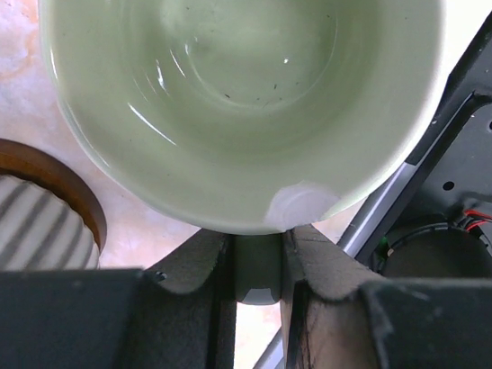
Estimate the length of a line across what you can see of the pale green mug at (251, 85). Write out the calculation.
True size ≈ 8.9 cm
Edges: (57, 85), (442, 85)
Size in pixels = 442 - 57 = 385 px
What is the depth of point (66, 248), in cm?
17.8
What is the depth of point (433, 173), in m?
0.212
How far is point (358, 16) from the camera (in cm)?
12.6
